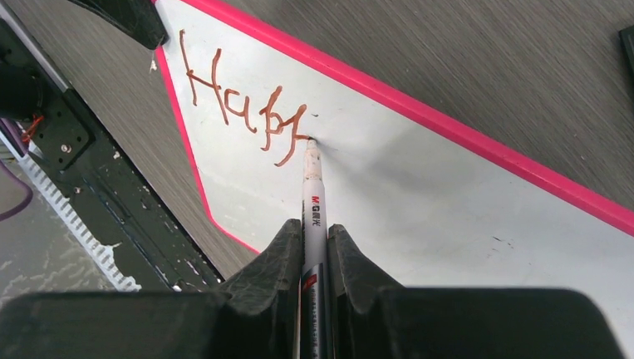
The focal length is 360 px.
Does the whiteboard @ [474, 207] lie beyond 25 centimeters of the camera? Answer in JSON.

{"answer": false}

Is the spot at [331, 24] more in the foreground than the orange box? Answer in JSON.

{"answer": null}

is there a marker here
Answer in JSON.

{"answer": true}

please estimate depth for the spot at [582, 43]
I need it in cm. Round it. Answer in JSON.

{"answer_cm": 31}

